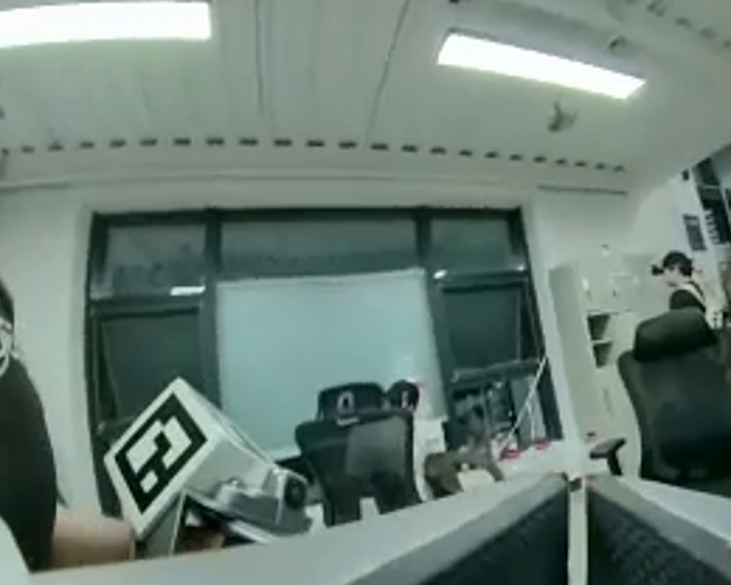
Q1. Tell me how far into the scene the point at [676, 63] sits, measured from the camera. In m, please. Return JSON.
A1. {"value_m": 2.1}

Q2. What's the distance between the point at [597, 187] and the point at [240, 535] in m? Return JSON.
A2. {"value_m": 4.3}

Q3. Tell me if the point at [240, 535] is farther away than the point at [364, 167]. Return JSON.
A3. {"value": false}

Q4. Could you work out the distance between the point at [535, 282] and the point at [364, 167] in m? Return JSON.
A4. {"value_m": 1.8}

